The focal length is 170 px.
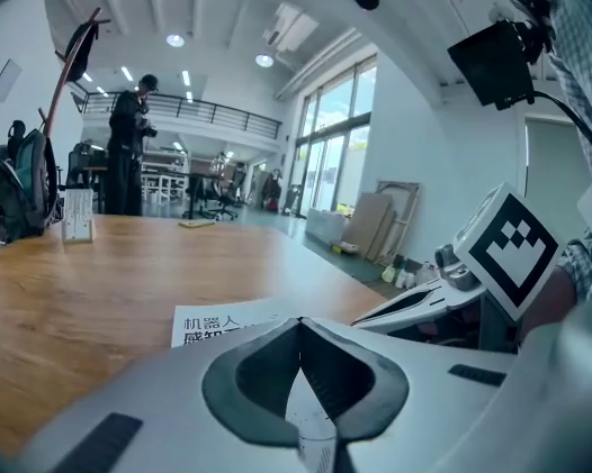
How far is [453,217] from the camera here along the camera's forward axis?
5.320 ft

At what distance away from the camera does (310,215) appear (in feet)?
10.903

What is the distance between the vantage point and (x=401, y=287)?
186.2 centimetres

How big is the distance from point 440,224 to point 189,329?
8.221 feet

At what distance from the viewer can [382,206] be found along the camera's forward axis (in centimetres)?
234.9

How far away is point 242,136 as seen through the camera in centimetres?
495.8

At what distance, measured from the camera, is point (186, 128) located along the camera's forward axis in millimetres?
4155

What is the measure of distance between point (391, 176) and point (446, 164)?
813 millimetres

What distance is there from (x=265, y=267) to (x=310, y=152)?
4.703m

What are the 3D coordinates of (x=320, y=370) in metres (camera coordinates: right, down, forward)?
(0.014, 0.076, 0.081)

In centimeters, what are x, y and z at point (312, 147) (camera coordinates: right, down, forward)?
(45.5, -247.9, 439.5)

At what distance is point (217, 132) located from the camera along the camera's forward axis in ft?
15.096

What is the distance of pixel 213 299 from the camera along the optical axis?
254mm

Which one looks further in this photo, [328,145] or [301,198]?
[301,198]

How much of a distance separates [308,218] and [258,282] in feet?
10.021

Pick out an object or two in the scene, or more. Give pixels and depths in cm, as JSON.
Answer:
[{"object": "book", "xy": [224, 323], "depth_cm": 20.5}]

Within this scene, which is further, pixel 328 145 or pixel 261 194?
pixel 261 194

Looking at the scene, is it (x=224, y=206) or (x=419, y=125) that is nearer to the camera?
(x=419, y=125)
